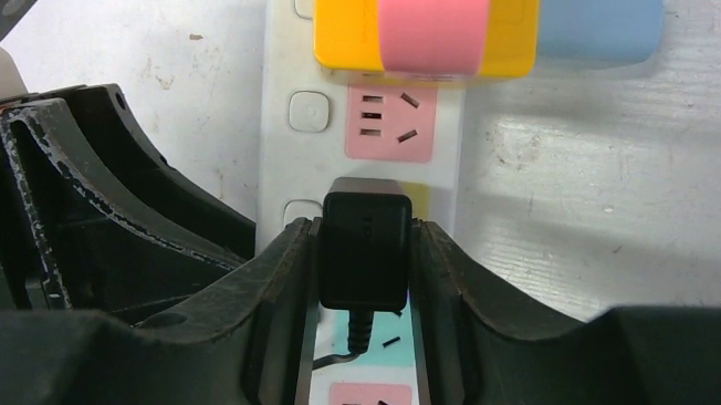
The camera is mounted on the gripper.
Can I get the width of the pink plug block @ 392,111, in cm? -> 3.2
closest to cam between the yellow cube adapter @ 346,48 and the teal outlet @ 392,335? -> yellow cube adapter
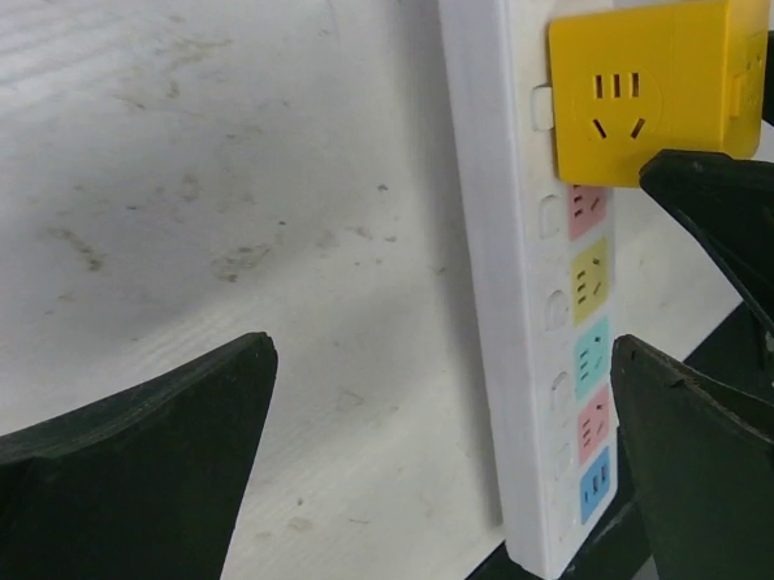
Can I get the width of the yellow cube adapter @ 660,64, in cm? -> 4.4
